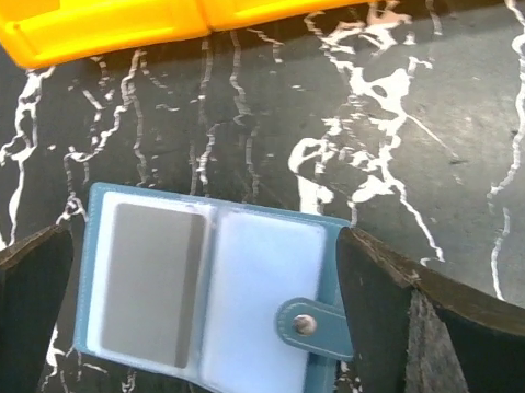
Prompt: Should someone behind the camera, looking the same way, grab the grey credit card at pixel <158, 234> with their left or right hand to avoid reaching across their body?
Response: left

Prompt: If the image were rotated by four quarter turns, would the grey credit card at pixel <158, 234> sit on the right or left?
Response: left

